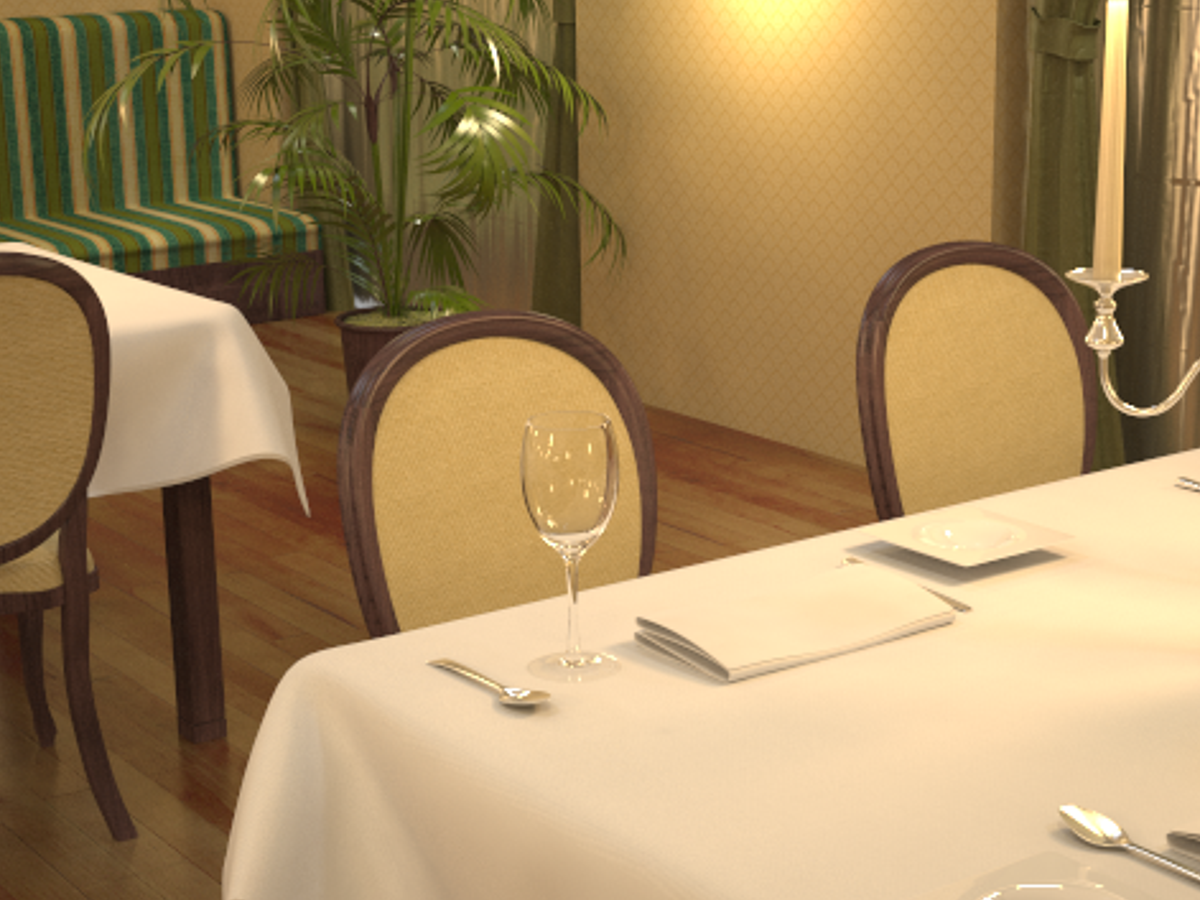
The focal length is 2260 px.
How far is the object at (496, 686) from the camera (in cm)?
198.9
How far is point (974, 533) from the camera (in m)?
2.325
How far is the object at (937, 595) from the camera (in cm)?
223.5
